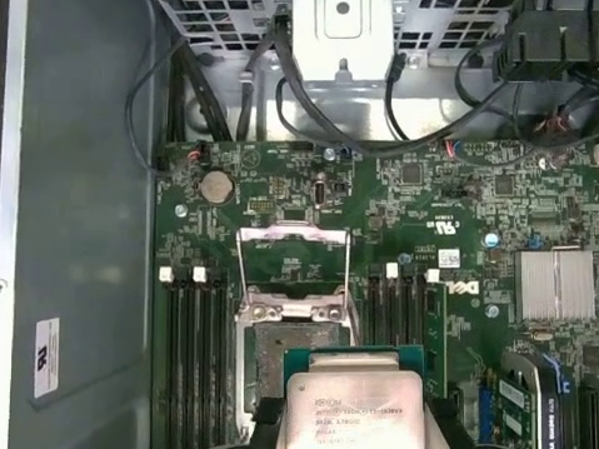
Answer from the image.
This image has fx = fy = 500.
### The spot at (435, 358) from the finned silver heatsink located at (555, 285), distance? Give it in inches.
Approximately 3 in.

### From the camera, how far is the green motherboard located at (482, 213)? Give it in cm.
Approximately 31 cm.

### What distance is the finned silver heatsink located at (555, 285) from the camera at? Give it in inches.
Approximately 11 in.

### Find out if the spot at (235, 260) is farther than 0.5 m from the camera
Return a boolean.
False

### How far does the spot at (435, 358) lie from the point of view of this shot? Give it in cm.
Approximately 28 cm.

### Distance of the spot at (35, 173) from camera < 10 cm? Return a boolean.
False

